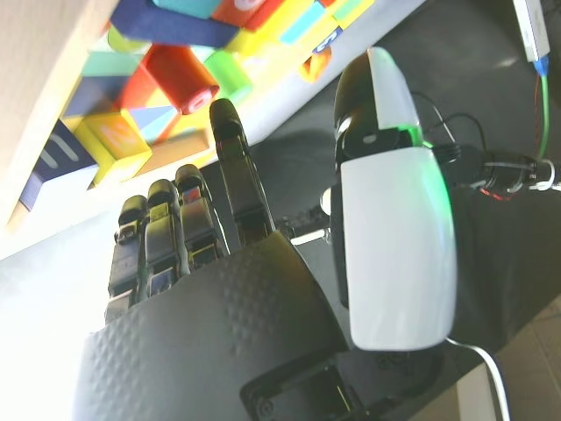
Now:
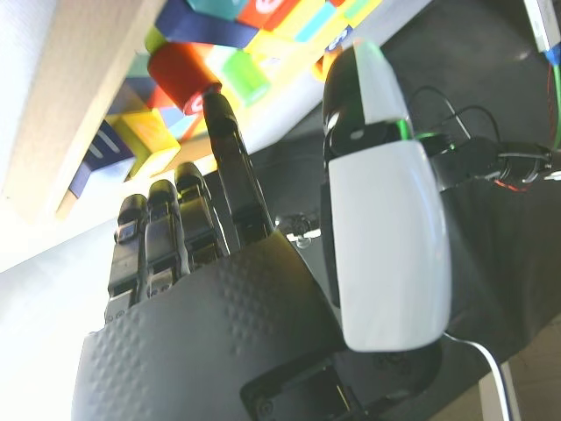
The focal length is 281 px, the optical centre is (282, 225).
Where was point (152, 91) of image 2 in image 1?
[120, 91]
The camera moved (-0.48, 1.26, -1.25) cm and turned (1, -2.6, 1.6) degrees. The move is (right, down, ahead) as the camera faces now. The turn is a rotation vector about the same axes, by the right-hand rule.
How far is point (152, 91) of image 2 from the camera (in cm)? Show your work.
Same point in image 1: (120, 91)
Lens distortion: too large to triangulate
Depth ≈ 16.0 cm
